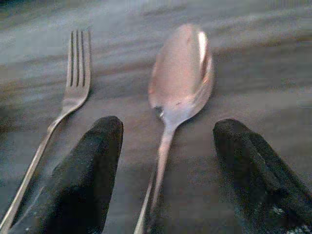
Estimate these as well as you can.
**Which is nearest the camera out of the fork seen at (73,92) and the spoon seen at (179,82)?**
The spoon is closest.

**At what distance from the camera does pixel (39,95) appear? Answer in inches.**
6.3 inches, roughly.

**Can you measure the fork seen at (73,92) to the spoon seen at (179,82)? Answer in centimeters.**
Around 8.4 centimeters, point to point.

